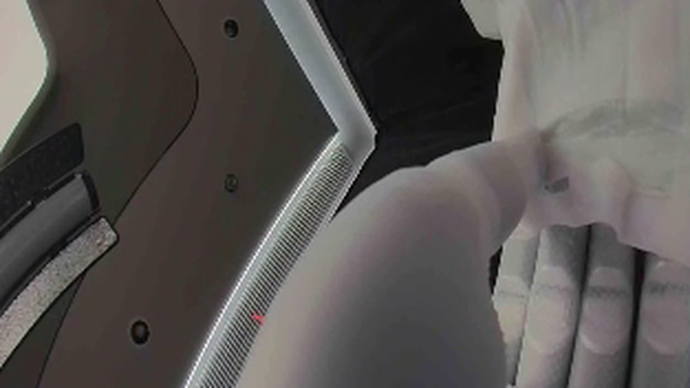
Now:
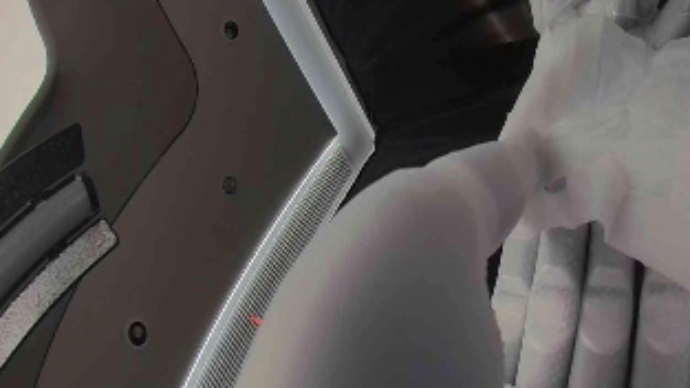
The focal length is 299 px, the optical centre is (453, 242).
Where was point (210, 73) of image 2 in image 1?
[210, 72]
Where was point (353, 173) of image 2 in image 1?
[353, 171]
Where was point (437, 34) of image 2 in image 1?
[437, 29]
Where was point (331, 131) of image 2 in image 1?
[332, 128]
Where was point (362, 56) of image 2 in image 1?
[362, 53]
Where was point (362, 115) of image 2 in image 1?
[363, 112]
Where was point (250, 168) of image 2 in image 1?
[250, 166]
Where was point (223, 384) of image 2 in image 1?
[225, 383]
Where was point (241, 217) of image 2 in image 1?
[242, 215]
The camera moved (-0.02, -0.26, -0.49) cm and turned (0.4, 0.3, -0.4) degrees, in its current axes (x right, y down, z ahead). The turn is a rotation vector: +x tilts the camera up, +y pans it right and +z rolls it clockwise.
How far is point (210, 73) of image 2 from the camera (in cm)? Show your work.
Same point in image 1: (210, 72)
Lens distortion: too large to triangulate
Depth ≈ 89.2 cm
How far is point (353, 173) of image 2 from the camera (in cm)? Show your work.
Same point in image 1: (353, 171)
Lens distortion: too large to triangulate
Depth ≈ 146.3 cm
